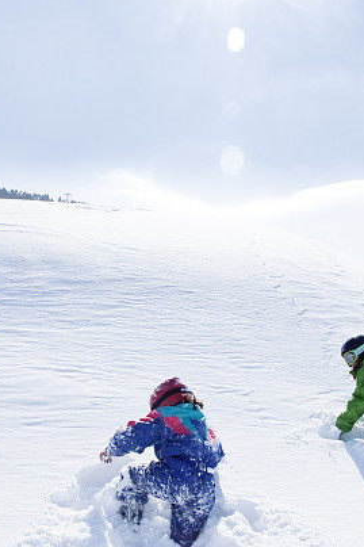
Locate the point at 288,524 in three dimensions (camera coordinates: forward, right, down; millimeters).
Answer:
(3449, 774, 1823)

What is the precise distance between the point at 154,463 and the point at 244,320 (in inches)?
200

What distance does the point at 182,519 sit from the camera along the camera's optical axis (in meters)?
3.30

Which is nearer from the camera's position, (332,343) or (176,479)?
(176,479)

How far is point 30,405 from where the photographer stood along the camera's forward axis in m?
5.16

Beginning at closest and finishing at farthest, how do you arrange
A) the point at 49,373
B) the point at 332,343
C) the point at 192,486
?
the point at 192,486
the point at 49,373
the point at 332,343

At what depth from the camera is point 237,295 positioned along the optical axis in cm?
943

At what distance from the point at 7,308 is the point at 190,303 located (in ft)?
9.66

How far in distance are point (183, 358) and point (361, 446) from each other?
2780 mm

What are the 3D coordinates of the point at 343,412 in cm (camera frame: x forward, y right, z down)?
(519, 175, 152)

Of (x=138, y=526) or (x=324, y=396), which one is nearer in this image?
(x=138, y=526)

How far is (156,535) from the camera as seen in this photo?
11.0ft

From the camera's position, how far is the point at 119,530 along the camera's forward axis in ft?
11.0

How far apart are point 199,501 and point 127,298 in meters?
5.64

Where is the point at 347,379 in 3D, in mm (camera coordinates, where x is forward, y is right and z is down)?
(6571, 2270, 1479)

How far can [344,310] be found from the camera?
368 inches

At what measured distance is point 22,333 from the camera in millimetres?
7030

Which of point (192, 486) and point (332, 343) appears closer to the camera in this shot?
point (192, 486)

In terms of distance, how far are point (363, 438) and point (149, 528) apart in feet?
8.59

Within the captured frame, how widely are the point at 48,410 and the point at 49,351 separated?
1568 mm

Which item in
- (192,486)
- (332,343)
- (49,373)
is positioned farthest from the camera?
(332,343)

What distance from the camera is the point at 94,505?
3562 millimetres

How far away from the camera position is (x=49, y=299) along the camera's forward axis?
27.4 ft
